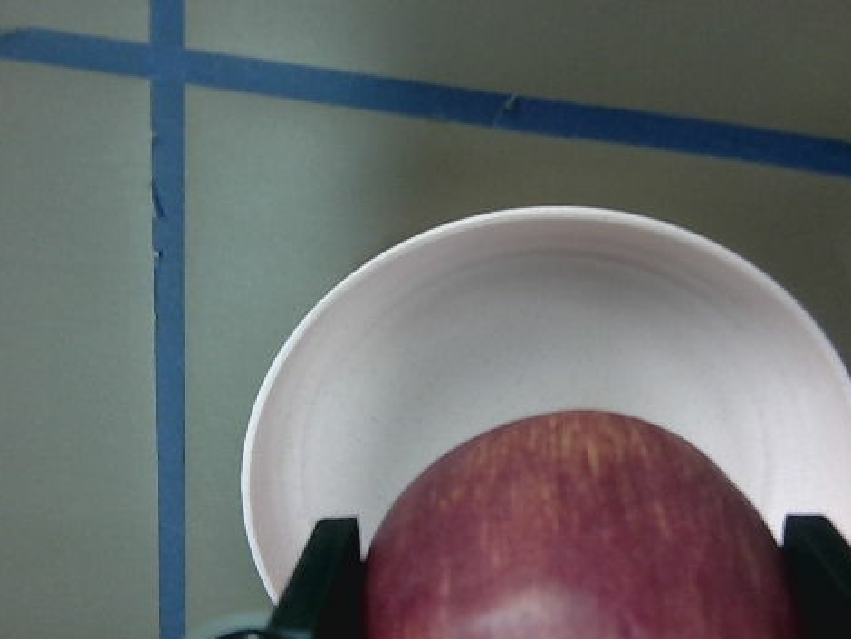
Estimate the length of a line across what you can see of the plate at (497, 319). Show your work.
Actual size ≈ 17.6 cm
Edge pixels: (249, 417), (843, 365)
Apparent size = sqrt((843 - 249)^2 + (417 - 365)^2) = 596 px
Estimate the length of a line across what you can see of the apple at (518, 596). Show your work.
Actual size ≈ 6.5 cm
Edge pixels: (364, 596), (790, 596)
Apparent size = 790 - 364 = 426 px
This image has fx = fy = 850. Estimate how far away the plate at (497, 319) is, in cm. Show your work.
Depth = focal length * actual size / apparent size = 850 * 17.6 / 596 = 25.1 cm
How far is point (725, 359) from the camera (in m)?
0.266
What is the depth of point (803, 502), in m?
0.277
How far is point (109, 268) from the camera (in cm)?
27.2
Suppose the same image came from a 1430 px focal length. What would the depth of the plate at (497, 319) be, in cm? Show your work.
Depth = focal length * actual size / apparent size = 1430 * 17.6 / 596 = 42.2 cm
